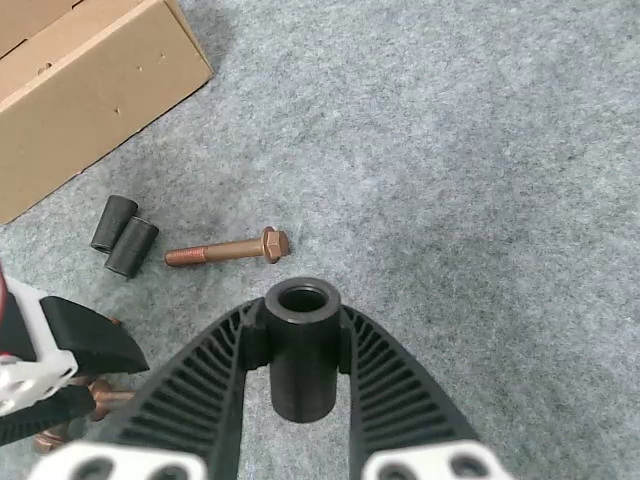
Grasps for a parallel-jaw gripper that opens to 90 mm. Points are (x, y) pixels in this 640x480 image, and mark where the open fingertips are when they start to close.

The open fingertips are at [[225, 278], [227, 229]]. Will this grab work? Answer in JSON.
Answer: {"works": true}

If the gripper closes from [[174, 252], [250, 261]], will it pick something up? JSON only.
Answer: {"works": false, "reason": "too_narrow"}

